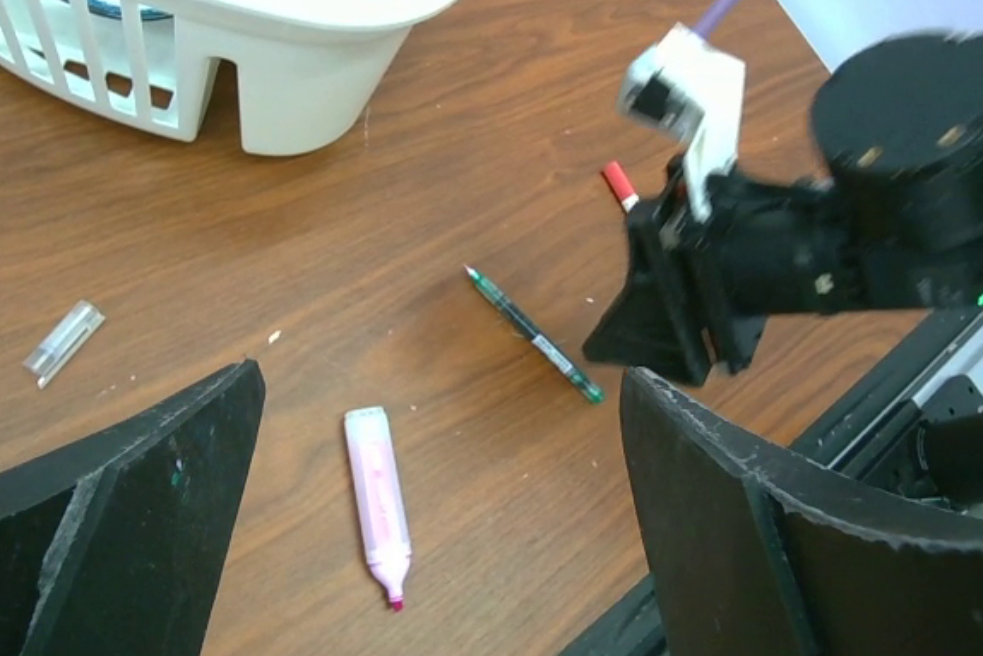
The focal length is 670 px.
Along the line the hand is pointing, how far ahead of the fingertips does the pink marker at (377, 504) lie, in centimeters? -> around 5.9 cm
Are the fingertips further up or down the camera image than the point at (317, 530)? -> up
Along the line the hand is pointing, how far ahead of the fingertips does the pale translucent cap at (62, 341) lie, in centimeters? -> around 11.2 cm
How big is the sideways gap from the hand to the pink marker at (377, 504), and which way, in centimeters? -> left by 4.2 cm
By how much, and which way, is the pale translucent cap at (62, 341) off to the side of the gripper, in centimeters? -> left by 19.4 cm
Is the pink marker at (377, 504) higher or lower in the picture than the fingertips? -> lower
